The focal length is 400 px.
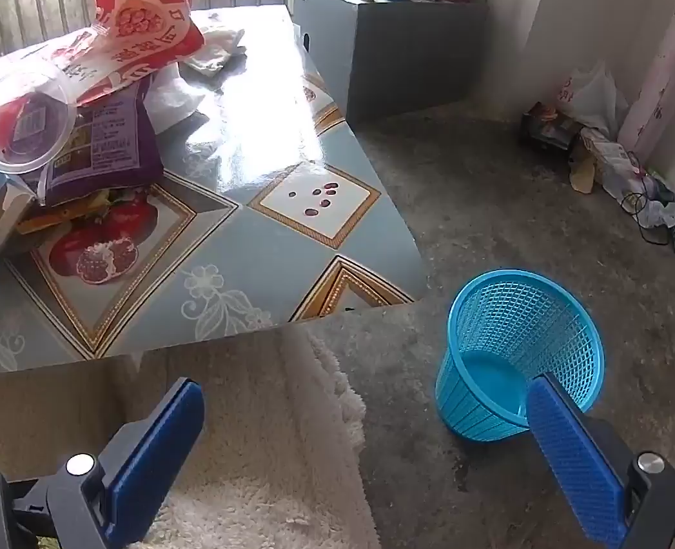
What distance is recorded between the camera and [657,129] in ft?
3.384

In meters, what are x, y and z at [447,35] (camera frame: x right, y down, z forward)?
(0.343, -0.770, 1.072)

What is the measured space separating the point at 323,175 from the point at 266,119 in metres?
0.093

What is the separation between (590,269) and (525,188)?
1.045ft

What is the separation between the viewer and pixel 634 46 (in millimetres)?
1079

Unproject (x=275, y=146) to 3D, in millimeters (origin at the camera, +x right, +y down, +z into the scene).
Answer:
(-49, -99, 295)

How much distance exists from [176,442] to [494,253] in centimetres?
90.3

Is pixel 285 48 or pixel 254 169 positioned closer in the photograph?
pixel 254 169

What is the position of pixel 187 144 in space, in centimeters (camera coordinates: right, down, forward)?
(-12.2, -10.4, 29.2)

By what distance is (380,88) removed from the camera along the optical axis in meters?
1.111

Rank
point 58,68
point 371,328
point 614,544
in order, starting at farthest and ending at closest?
point 371,328, point 58,68, point 614,544

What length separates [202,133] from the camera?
30.2 cm

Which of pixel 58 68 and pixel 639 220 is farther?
pixel 639 220

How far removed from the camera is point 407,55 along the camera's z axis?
1.059 m

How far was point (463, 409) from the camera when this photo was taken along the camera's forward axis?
1.776 ft

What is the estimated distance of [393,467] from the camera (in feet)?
1.940

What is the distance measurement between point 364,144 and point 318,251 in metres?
0.962

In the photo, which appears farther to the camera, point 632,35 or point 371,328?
point 632,35

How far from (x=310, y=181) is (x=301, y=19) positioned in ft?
3.624

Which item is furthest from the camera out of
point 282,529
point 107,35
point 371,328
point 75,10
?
point 75,10

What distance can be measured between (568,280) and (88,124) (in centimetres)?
97.8

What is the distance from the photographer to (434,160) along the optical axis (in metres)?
1.095

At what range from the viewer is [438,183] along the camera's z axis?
103.3cm
